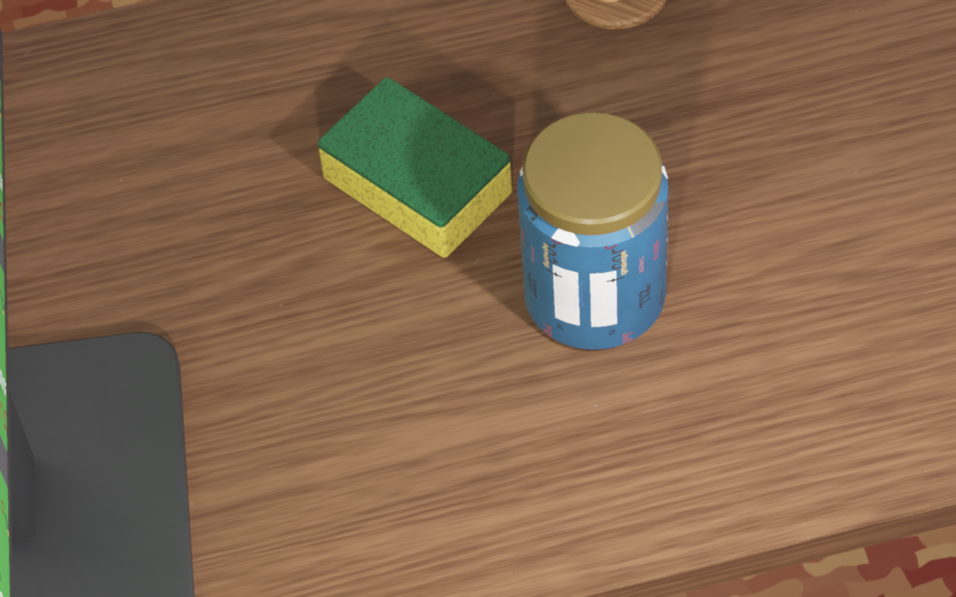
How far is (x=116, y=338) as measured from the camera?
161.8cm

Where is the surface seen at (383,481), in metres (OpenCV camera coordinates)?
(-0.057, 0.110, 1.563)

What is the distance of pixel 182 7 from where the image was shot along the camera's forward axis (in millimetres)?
1779

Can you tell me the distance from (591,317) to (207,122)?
316mm

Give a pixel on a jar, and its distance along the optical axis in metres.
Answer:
(594, 230), 1.502 metres

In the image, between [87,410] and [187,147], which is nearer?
[87,410]

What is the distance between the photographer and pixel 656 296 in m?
1.59

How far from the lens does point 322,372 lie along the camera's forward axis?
1609 mm

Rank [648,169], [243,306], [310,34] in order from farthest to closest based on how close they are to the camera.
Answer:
1. [310,34]
2. [243,306]
3. [648,169]

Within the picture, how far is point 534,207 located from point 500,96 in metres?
0.22

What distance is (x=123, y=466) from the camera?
156.7 centimetres

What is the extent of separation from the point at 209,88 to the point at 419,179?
18.6 cm

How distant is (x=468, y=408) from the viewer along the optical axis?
1589 mm

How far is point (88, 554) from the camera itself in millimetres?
1534

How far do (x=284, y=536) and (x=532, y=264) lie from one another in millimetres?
219

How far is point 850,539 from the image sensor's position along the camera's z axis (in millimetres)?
1540

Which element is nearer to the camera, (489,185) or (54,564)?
(54,564)

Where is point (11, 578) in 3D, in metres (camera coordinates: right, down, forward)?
(-0.247, 0.149, 1.382)
